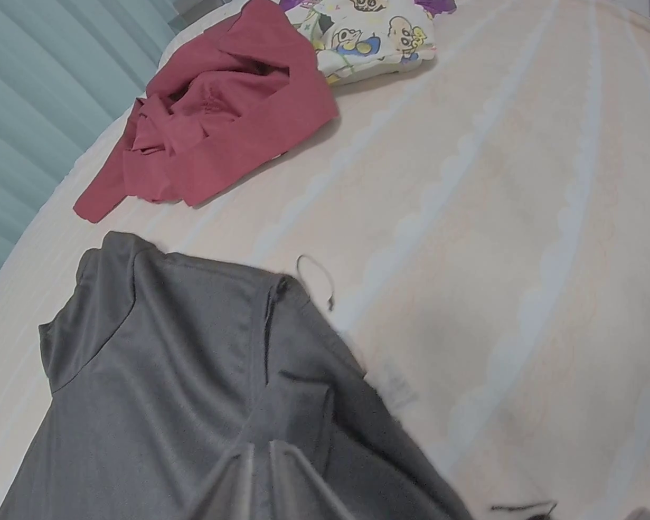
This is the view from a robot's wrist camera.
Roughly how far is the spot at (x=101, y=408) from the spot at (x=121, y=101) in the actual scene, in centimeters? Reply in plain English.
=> distance from the spot at (x=101, y=408) to the spot at (x=121, y=101) is roughly 153.3 cm
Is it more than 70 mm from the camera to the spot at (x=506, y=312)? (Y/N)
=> Y
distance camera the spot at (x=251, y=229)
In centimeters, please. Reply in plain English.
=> Measured from the camera, the spot at (x=251, y=229) is 19.7 cm away.
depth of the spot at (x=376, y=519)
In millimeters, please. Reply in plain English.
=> The camera sees the spot at (x=376, y=519) at a depth of 79 mm.
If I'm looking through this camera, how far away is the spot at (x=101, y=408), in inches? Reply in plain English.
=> The depth of the spot at (x=101, y=408) is 5.3 in.
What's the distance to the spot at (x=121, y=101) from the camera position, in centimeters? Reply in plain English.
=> From the viewpoint of this photo, the spot at (x=121, y=101) is 104.4 cm away.
